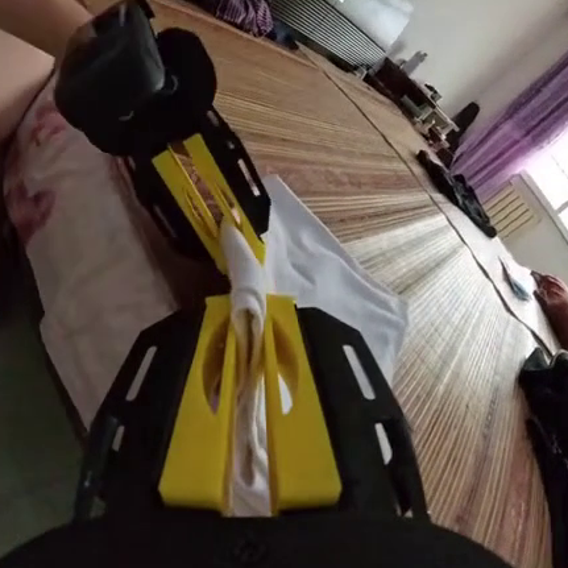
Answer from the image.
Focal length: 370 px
**Question:** what's the gap in depth from the point at x=53, y=141 to the point at x=485, y=179
A rough figure will do.
**Answer:** 17 feet

**Question:** Checking: how far is the point at x=345, y=29 from my camera right now? A rough figure will do.
**Answer:** 9 feet

**Question:** Depth-wise, which is further back, the point at x=537, y=339 or the point at x=514, y=119?
**Answer:** The point at x=514, y=119

